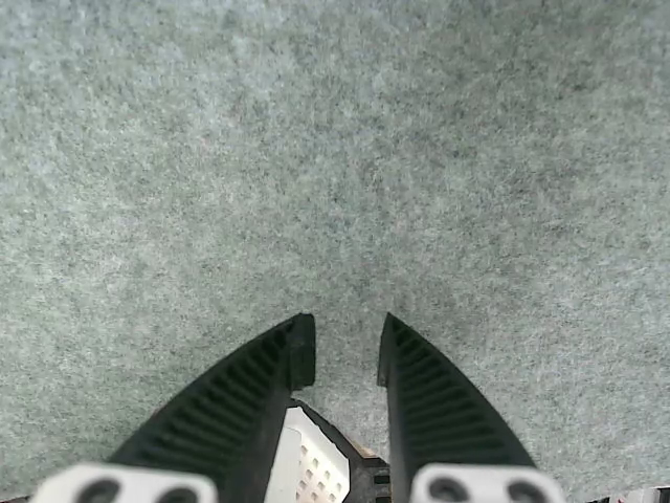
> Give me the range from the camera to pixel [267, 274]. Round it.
23 centimeters
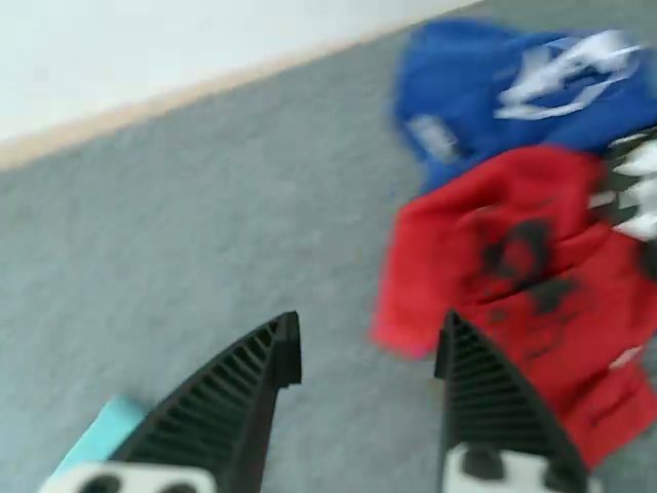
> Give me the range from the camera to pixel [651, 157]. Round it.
23 centimeters
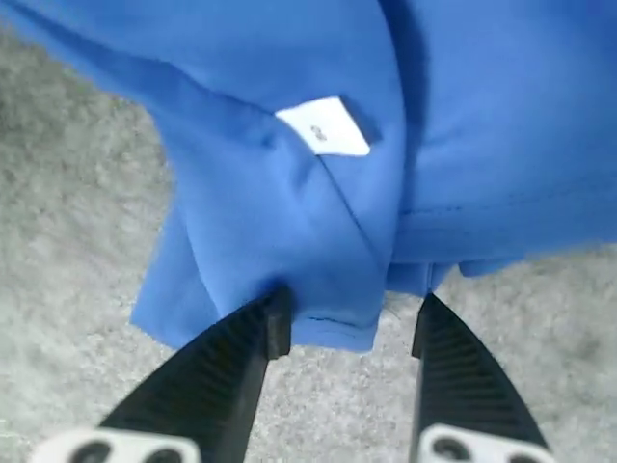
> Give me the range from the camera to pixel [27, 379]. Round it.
18 centimeters
